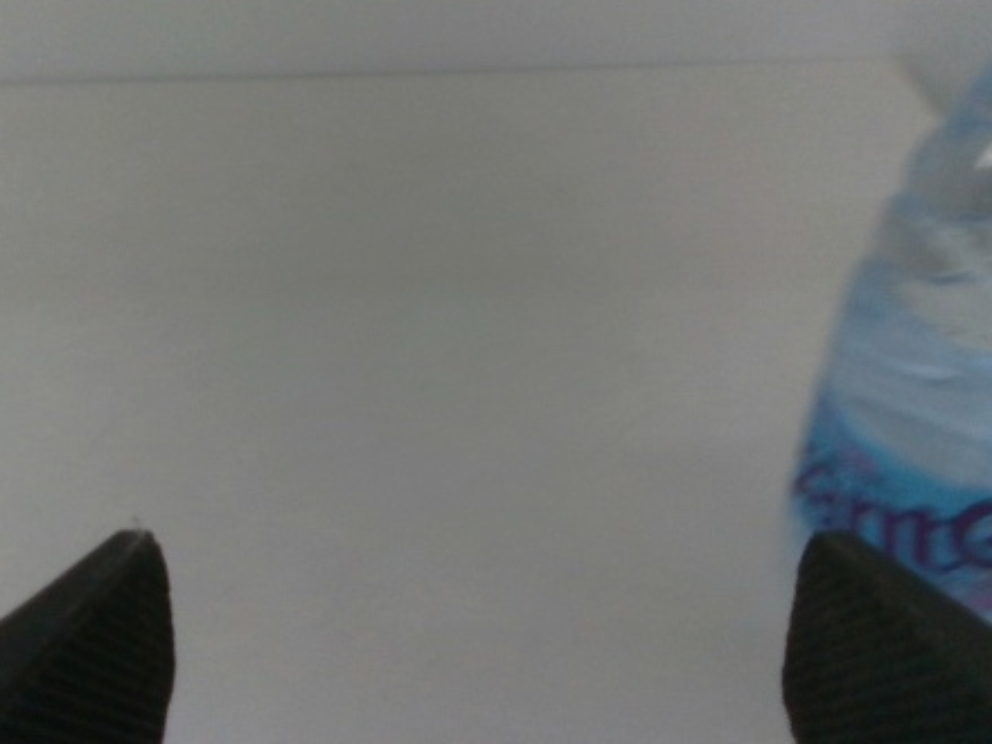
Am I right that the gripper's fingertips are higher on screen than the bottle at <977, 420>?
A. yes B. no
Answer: B
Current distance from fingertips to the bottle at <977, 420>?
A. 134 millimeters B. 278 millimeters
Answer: A
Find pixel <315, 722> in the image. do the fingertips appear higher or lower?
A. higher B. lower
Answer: A
